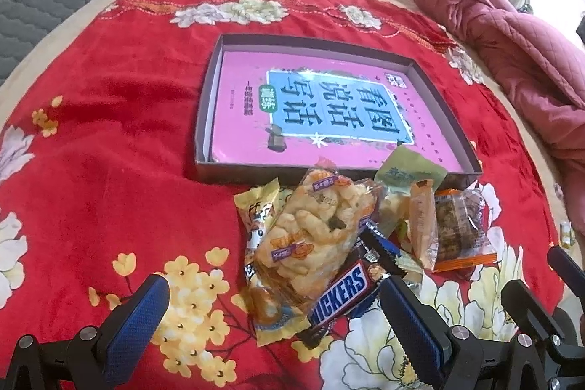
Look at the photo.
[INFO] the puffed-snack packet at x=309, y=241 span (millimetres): 83
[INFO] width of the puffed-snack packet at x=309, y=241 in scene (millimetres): 51
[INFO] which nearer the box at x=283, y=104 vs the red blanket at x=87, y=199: red blanket
